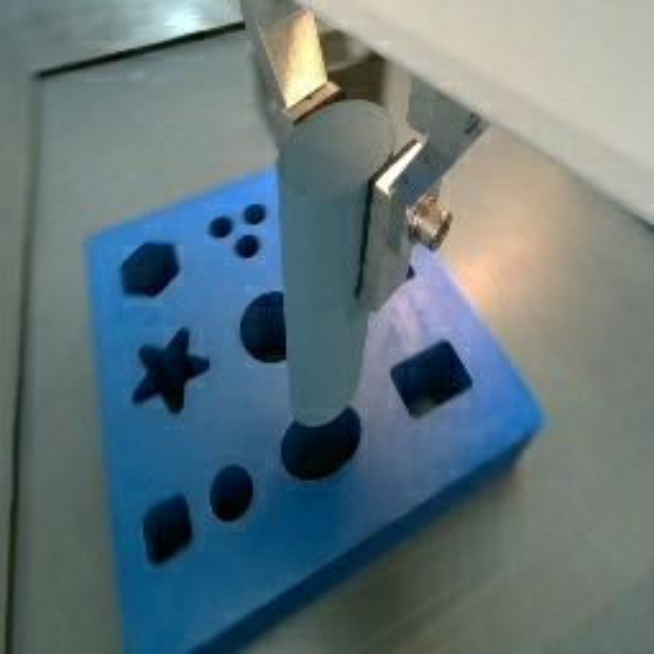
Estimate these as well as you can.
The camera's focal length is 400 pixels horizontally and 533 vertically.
The scene depth at pixel (351, 249) is 11.9 centimeters.
The scene depth at pixel (185, 159) is 41.5 centimeters.
The scene depth at pixel (535, 307) is 32.1 centimeters.
The scene depth at pixel (456, 530) is 24.2 centimeters.
The scene depth at pixel (113, 320) is 25.5 centimeters.
The scene depth at pixel (599, 524) is 24.3 centimeters.
